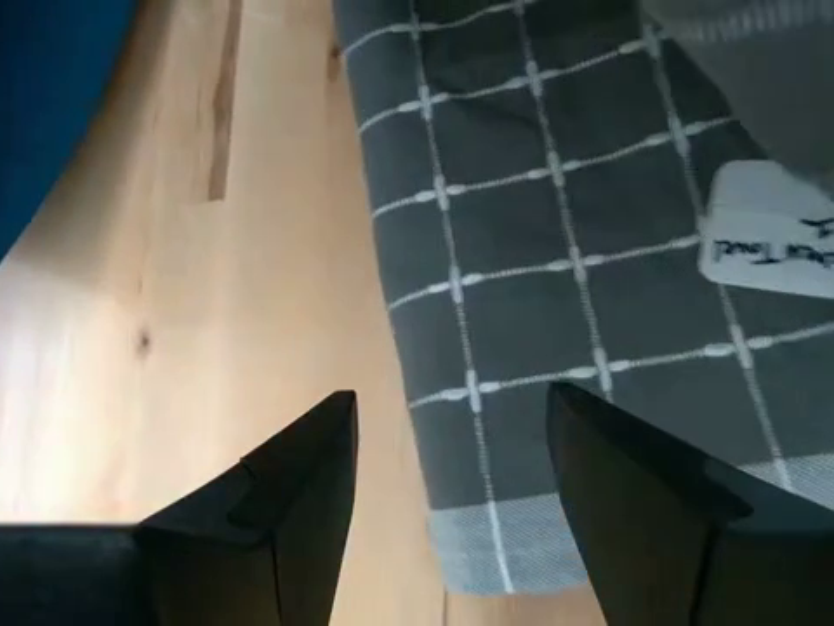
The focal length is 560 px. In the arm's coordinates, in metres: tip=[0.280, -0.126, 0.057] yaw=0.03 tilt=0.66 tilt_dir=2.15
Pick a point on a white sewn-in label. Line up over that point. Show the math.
White sewn-in label: at (793, 246)
Where the gripper would land: (500, 421)
Error right in the image ≈ 0.072 m
Error up in the image ≈ 0.041 m
Image right, in the arm's axes = (cos(yaw), sin(yaw)) = (cos(0.03), sin(0.03)) = (1.000, 0.030)
Image up, in the arm's axes = (-sin(yaw), cos(yaw)) = (-0.030, 1.000)
Move = error right * image right + error up * image up = 0.072 * (1.000, 0.030) + 0.041 * (-0.030, 1.000) = (0.071, 0.043) m
Target = tip + move = (0.280, -0.126) + (0.071, 0.043) = (0.351, -0.083) m
Distance to move = sqrt(0.071^2 + 0.043^2) = 0.083 m
Lined up already (within 0.02 m)? 0.083 >= 0.02, so no
